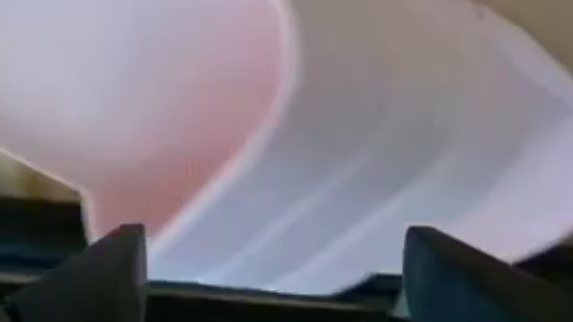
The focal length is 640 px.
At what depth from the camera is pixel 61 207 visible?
226mm

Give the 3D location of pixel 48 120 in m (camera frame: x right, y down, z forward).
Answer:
(-0.071, -0.012, 0.183)

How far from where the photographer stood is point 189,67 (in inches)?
6.76

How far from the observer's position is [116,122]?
184 mm

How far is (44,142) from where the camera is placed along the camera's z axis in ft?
0.615

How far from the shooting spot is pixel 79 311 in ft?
0.236

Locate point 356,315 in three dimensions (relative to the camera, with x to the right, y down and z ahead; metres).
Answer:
(0.026, 0.060, 0.254)

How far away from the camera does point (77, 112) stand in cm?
18.1

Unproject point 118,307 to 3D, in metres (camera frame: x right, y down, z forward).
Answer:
(-0.023, 0.020, 0.085)

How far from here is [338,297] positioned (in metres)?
0.251

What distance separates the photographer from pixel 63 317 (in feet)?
0.229

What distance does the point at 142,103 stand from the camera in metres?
0.180
